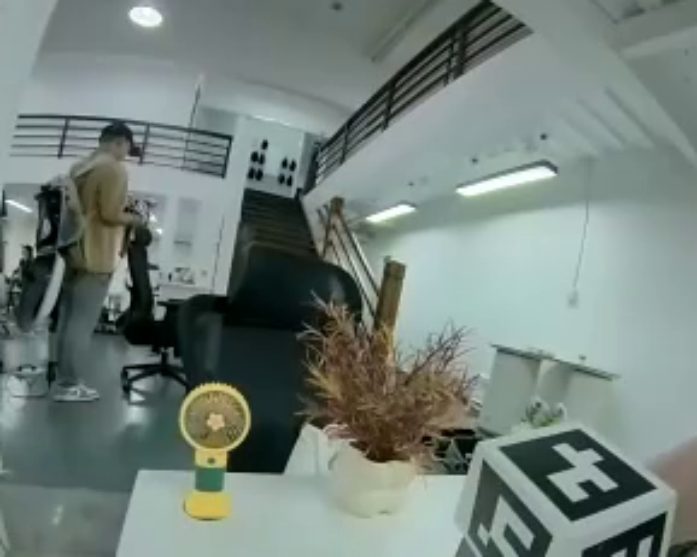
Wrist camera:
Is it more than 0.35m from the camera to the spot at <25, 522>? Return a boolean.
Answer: true
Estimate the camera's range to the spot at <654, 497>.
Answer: 0.10m
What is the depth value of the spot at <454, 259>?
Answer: 4.51m
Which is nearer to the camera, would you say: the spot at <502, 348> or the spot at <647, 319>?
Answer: the spot at <647, 319>
